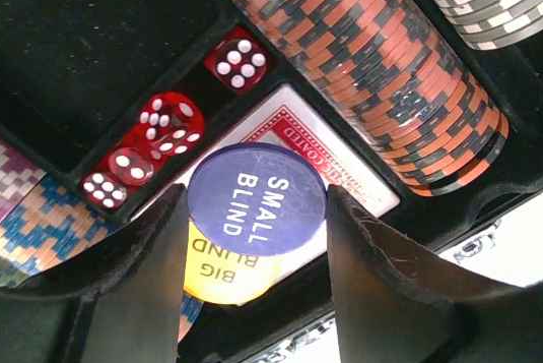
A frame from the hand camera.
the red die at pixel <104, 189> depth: 17.4 cm.
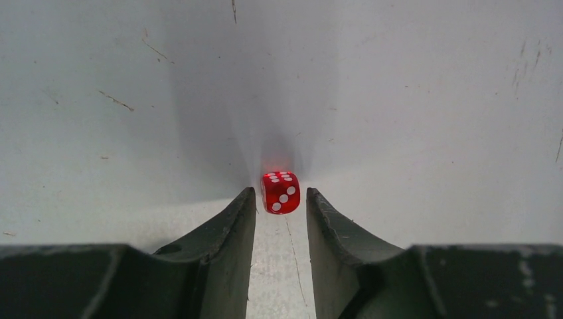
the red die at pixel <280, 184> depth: 14.0 cm.
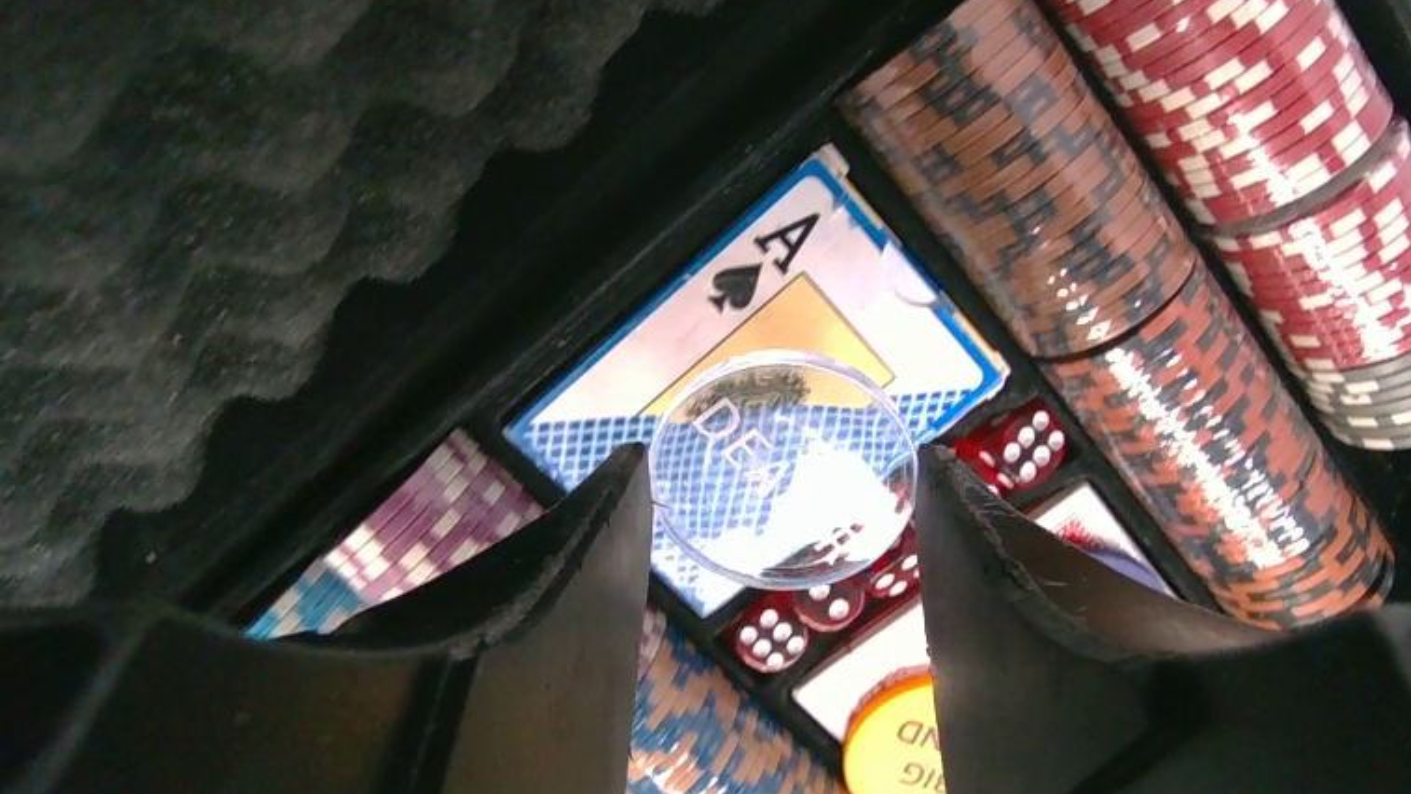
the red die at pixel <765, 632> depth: 19.3 cm.
